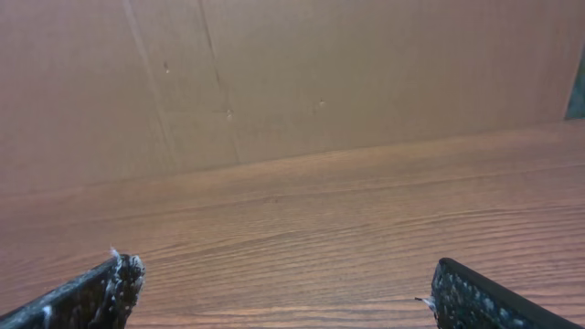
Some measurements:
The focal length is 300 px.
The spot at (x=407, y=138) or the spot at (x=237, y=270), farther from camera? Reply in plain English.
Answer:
Probably the spot at (x=407, y=138).
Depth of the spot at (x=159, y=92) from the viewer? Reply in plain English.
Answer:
The camera is 61 cm from the spot at (x=159, y=92).
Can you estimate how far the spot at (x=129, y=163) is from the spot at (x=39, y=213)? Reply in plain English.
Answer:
approx 19 cm
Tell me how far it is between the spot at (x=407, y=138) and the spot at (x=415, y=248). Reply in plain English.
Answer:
roughly 33 cm
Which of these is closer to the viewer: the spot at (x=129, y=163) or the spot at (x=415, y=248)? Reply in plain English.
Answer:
the spot at (x=415, y=248)
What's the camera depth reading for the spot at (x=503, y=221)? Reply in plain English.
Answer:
The depth is 36 cm.
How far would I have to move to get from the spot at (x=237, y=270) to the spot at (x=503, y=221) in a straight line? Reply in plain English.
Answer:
Around 33 cm, point to point.
